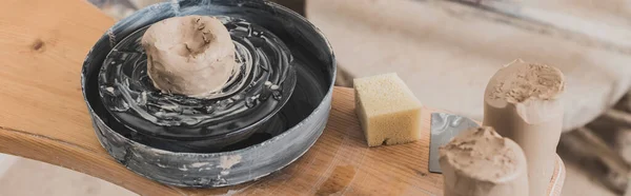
> What is the depth value of the yellow sponge near (387, 110)?
[A] 42.0 cm
[B] 170.3 cm
[C] 66.9 cm
[D] 106.8 cm
D
> Which is the more faraway one, the surface at (527, 87) or the surface at (127, 45)?
[A] the surface at (527, 87)
[B] the surface at (127, 45)
B
> What's the distance to the metal scraper tool near (445, 134) from the camera position?
[A] 849.5 cm
[B] 110.4 cm
[C] 430.3 cm
[D] 217.9 cm
B
> What's the distance to the surface at (12, 80) from the camera position?
[A] 118.1 cm
[B] 78.9 cm
[C] 177.0 cm
[D] 52.6 cm
A
> Checking: how far is the surface at (19, 35) from my camera right now?
[A] 78.9 cm
[B] 125.9 cm
[C] 201.0 cm
B
> If you stretched a string from the metal scraper tool near (445, 134) straight to the yellow sponge near (387, 110), how long would it be?
[A] 1.6 cm
[B] 2.7 cm
[C] 8.3 cm
[D] 4.7 cm
C
